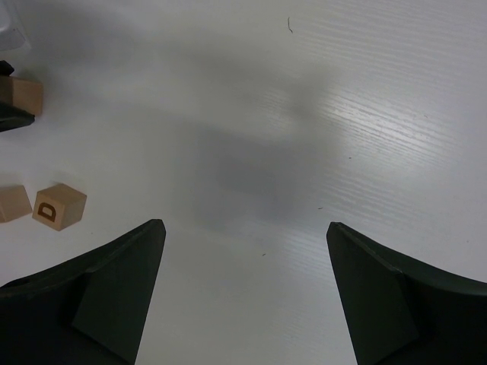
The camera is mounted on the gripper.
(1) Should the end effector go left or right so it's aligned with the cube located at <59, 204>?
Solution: left
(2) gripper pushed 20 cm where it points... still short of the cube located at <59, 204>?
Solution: no
